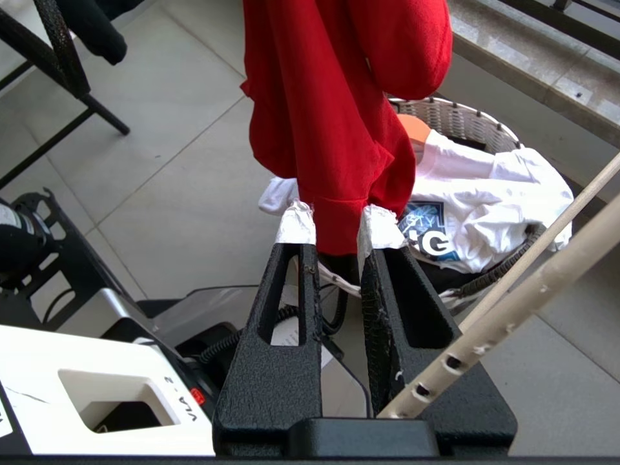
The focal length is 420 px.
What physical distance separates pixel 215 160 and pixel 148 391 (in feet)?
2.678

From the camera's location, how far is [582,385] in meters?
0.781

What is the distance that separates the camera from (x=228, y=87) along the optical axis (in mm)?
1239

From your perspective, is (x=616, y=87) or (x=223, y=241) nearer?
(x=616, y=87)

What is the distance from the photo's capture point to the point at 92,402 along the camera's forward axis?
37.3 cm

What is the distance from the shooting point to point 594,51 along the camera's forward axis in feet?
2.324

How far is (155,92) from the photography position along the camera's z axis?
4.267ft

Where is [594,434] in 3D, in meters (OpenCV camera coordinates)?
(0.504, 0.359, 0.749)

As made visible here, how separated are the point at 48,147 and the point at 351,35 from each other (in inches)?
43.22

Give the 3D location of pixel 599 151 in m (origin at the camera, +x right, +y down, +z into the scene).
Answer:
(0.492, -0.138, 0.721)

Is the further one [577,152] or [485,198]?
[577,152]

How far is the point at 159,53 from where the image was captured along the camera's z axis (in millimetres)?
1359

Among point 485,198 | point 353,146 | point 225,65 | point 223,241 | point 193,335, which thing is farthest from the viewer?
point 225,65

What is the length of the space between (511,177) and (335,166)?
0.994ft

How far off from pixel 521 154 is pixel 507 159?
0.067ft

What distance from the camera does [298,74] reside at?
35.2 cm

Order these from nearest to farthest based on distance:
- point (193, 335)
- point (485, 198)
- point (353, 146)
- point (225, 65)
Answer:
point (353, 146)
point (485, 198)
point (193, 335)
point (225, 65)

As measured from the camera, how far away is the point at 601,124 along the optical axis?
2.216 ft

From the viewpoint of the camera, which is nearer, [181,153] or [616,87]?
[616,87]

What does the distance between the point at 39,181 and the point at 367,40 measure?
130.2cm

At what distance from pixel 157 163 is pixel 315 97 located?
0.952 meters

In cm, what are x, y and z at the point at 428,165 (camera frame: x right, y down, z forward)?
(18.4, -10.4, 65.8)

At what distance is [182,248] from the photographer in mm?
1087
